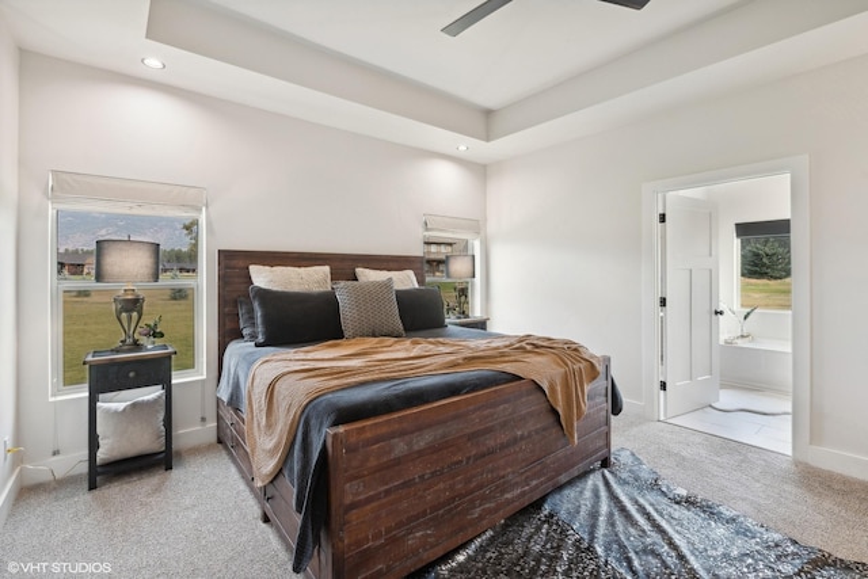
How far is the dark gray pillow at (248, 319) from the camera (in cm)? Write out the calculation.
Edge pixels: (243, 296), (250, 341)
True span: about 33.9 cm
Span in the image = sqrt((250 - 243)^2 + (341 - 296)^2) = 46 px
Focal length: about 410 px
Depth = focal length * true span / span in the image = 410 * 33.9 / 46 = 302.2 cm
